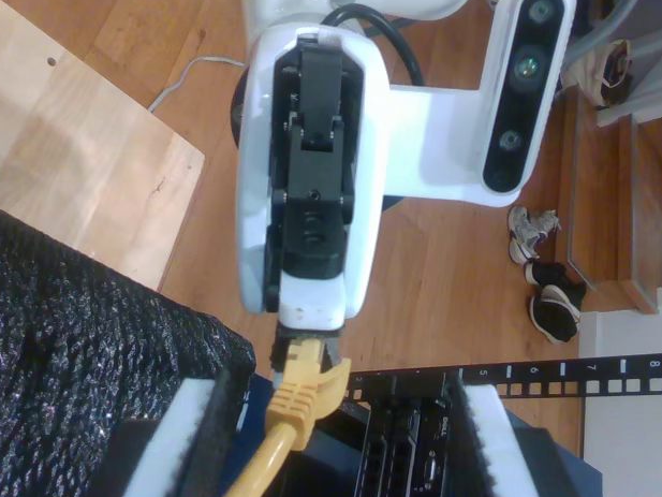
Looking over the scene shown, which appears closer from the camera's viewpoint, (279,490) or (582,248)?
(279,490)

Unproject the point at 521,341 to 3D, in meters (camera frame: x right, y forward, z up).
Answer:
(0.790, 2.701, -0.387)

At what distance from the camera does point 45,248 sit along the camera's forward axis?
0.469m

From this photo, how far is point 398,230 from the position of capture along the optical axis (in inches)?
85.49

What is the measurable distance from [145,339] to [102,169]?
18.8cm

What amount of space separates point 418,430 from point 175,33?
1342 millimetres

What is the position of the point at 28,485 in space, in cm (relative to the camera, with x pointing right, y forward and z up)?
(-20.3, 44.5, -15.9)

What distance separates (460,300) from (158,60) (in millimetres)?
1368

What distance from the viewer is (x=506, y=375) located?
53.1cm

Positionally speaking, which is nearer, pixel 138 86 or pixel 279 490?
pixel 279 490

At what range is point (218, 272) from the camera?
1587mm

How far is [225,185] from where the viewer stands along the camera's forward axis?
1645 mm

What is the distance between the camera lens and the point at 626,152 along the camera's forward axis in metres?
2.954

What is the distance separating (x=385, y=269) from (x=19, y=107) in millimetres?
1591

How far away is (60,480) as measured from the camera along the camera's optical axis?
1.517ft

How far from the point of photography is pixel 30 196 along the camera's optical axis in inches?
22.12

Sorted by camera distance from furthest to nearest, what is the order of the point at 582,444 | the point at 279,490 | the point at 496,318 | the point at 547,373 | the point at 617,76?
the point at 617,76 > the point at 582,444 > the point at 496,318 > the point at 279,490 > the point at 547,373

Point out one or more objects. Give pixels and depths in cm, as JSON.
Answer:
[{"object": "dark ports", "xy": [431, 467], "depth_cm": 52.0}]
